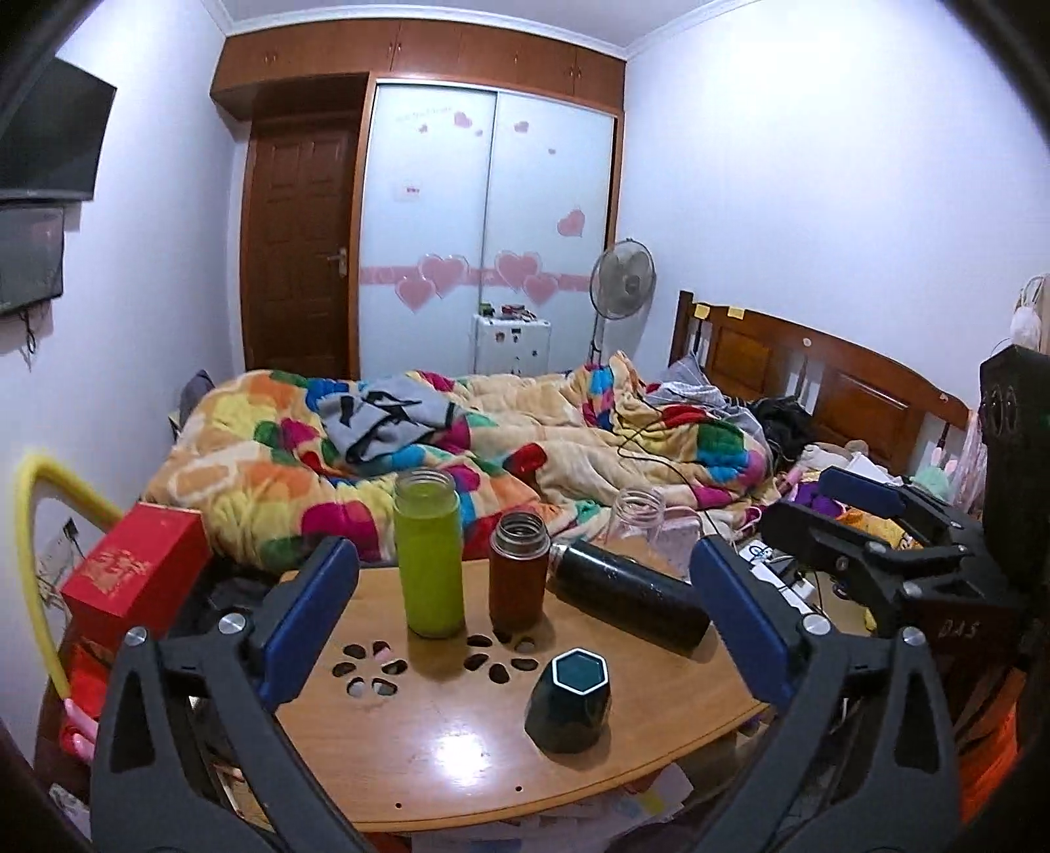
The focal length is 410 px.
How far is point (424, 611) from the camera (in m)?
0.36
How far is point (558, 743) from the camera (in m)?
0.25
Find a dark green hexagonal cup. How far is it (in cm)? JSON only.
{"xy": [569, 699], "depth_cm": 24.1}
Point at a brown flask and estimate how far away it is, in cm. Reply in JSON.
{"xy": [519, 571], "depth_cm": 36.3}
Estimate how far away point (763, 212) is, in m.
1.22
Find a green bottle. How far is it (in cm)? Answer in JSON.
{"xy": [428, 555], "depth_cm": 33.3}
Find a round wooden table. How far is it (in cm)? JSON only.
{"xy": [434, 748], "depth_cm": 25.1}
